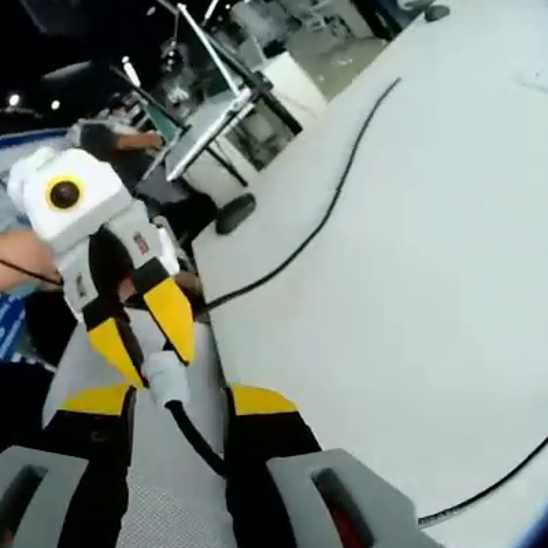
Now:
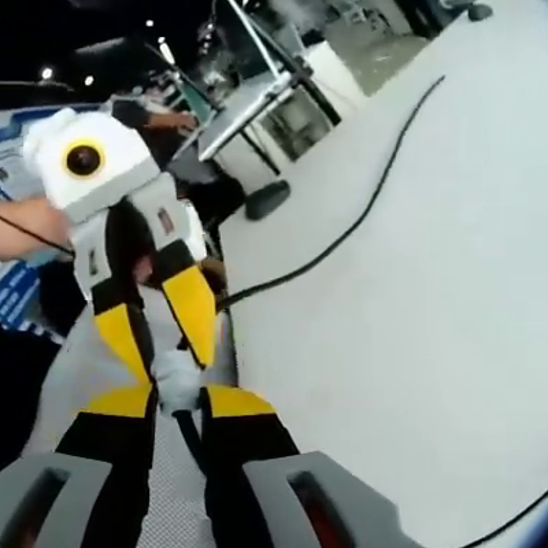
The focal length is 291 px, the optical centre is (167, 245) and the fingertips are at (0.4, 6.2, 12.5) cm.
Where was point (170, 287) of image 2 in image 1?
[150, 298]
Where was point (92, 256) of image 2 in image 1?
[79, 281]
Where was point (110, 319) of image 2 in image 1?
[101, 333]
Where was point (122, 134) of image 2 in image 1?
[98, 169]
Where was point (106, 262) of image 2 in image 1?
[92, 284]
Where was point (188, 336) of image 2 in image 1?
[171, 339]
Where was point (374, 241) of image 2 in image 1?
[338, 241]
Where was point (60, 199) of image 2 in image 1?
[46, 231]
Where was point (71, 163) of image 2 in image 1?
[54, 198]
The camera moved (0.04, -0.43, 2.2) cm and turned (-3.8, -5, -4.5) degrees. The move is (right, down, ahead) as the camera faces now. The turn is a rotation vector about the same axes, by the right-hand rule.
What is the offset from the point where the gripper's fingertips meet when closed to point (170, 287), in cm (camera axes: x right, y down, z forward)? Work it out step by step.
Same point in image 1: (150, 298)
Lens distortion: small
Corrected for the turn = (150, 298) rotated by (3.8, 5, 4.5) degrees = (172, 278)
Parallax in y = 278 - 287 = -9 px, too small to triangulate
Estimated depth ≈ 15.3 cm
Right of the camera = (x - centre x) * depth / focal length = (170 - 167) * 15.3 / 291 = 0.2 cm
Down from the camera = (y - centre y) * depth / focal length = (287 - 245) * 15.3 / 291 = 2.2 cm
Offset = (right, down, depth) - fingertips = (0.2, 2.2, 15.3) - (0.4, 6.2, 12.5) = (-0.2, -4.0, 2.8) cm
If I closed now, would that point be between the fingertips? no
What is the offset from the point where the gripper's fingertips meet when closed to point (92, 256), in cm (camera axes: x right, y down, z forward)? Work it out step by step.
Same point in image 1: (79, 281)
Lens distortion: too large to triangulate
Estimated depth ≈ 17.7 cm
Right of the camera = (x - centre x) * depth / focal length = (92 - 167) * 17.7 / 291 = -4.6 cm
Down from the camera = (y - centre y) * depth / focal length = (256 - 245) * 17.7 / 291 = 0.7 cm
Offset = (right, down, depth) - fingertips = (-4.6, 0.7, 17.7) - (0.4, 6.2, 12.5) = (-5.0, -5.5, 5.2) cm
If I closed now, would that point be between the fingertips? no
